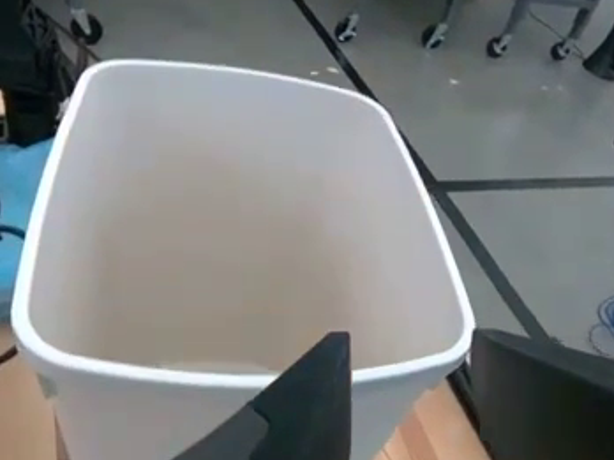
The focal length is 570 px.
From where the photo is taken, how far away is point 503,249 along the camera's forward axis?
2041 mm

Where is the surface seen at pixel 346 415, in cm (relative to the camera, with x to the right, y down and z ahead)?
(0.7, 3.1, 9.3)

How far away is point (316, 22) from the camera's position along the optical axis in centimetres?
321.9

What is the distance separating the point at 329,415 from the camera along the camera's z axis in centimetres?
7.9

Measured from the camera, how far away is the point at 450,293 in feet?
0.781

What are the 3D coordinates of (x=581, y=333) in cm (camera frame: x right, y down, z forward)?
(90.5, 34.3, 179.5)

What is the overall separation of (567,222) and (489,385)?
240.5cm

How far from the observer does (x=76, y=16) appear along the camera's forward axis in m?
2.444

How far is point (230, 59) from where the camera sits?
8.791 feet

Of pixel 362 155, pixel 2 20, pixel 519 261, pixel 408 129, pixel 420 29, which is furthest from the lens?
pixel 420 29

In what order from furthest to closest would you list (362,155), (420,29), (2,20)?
(420,29)
(2,20)
(362,155)

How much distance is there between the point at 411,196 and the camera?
0.953 ft

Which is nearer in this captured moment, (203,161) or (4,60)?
(203,161)

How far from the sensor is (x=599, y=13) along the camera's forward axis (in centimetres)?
406.9

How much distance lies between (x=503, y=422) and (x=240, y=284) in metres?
0.351

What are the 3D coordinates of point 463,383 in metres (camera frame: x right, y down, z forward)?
(0.159, 0.156, 0.562)

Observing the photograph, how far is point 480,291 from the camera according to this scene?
6.085 ft

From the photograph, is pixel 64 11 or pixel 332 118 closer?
pixel 332 118

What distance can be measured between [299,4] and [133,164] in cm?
326.2

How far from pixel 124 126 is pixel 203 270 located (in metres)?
0.120

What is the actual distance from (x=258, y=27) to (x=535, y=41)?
6.340ft

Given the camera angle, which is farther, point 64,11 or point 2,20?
point 64,11
